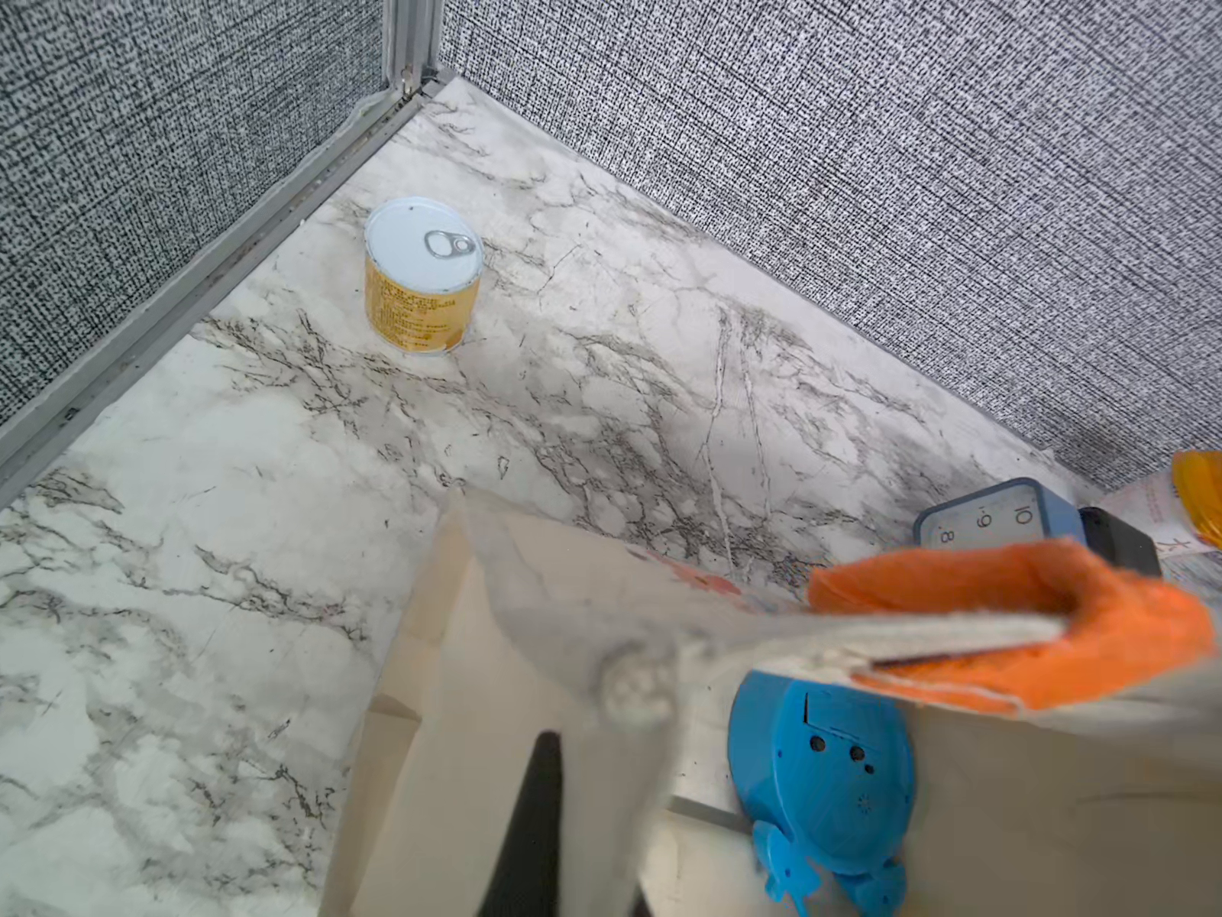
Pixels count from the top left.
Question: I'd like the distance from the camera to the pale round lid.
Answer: 12.8 inches

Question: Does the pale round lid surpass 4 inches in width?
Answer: no

